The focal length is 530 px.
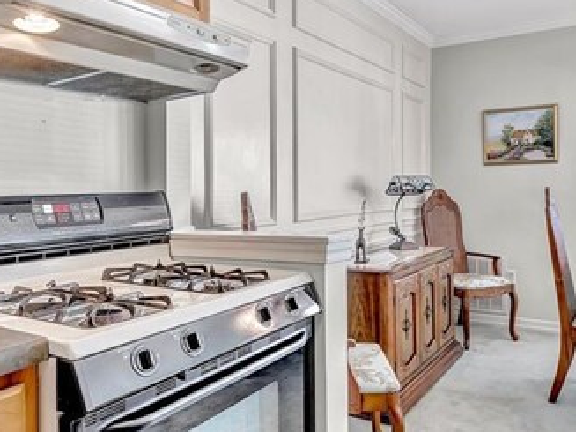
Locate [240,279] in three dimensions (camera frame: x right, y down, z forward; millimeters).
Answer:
(-126, 170, 1463)

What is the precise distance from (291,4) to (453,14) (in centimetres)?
181

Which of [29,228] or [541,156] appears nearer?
[29,228]

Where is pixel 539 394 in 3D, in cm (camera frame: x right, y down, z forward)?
(145, 102, 302)

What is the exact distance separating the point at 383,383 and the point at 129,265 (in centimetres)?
103

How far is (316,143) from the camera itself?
3087 mm

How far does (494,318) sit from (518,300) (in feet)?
0.90

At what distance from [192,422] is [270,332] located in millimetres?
286

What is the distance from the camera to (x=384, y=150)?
390 centimetres

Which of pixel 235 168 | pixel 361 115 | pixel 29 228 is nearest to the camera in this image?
pixel 29 228

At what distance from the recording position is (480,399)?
2.97 meters

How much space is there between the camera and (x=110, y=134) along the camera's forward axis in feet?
6.12

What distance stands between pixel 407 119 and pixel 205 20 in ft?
9.40

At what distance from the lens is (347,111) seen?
11.2ft

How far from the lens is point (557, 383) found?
9.42 ft

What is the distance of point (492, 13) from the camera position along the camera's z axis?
4027 millimetres

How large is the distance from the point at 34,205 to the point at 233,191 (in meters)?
1.04

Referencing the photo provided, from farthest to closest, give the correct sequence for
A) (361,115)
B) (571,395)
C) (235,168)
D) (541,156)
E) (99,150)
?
(541,156) > (361,115) > (571,395) > (235,168) > (99,150)

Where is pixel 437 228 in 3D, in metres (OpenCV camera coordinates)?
(1.20, 0.09, 4.18)

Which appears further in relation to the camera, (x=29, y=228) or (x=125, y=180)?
(x=125, y=180)

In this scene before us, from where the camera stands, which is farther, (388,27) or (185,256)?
(388,27)

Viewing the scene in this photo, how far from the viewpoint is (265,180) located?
267 centimetres

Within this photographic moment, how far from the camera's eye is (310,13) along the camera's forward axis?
303 centimetres
